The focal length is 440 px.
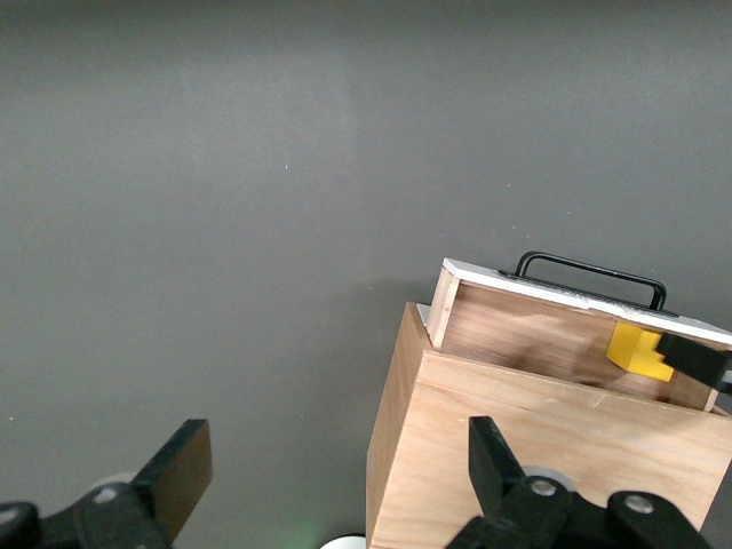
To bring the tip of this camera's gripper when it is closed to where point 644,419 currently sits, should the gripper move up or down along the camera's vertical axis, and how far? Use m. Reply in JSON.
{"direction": "down", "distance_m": 0.081}

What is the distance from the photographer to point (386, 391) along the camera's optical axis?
639 millimetres

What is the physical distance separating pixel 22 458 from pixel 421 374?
683mm

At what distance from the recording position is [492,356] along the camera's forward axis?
51.3cm

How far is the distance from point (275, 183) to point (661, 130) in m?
0.531

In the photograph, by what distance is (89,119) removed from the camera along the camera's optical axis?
595mm

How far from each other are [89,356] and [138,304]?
0.383ft

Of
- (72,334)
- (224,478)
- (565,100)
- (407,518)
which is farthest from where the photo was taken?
(224,478)

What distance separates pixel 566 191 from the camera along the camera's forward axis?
2.009 feet

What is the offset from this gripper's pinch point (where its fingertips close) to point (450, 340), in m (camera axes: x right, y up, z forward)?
(0.102, -0.007, 0.343)

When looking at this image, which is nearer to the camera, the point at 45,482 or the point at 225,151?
the point at 225,151

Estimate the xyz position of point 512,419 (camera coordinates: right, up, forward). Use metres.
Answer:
(0.147, -0.143, 0.452)

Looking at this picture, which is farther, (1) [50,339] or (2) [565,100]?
(1) [50,339]

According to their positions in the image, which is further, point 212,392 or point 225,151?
point 212,392

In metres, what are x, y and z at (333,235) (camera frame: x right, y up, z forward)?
(-0.051, 0.062, 0.626)

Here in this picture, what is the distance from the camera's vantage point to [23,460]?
700 millimetres

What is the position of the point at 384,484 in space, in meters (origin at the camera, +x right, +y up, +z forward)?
(0.017, -0.223, 0.480)

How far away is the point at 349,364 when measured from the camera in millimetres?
665

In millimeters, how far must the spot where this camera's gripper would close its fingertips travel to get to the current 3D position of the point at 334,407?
535

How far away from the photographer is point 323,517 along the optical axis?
720 millimetres

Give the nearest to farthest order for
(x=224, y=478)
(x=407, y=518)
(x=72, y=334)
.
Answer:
(x=407, y=518), (x=72, y=334), (x=224, y=478)

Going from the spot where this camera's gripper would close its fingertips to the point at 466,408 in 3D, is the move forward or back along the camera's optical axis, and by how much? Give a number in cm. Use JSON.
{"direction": "forward", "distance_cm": 28.5}

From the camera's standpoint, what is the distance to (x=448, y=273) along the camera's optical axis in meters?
0.469

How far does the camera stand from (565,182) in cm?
61.0

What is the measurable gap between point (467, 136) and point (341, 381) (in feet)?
1.298

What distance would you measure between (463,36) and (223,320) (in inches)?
20.19

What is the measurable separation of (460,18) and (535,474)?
0.555 metres
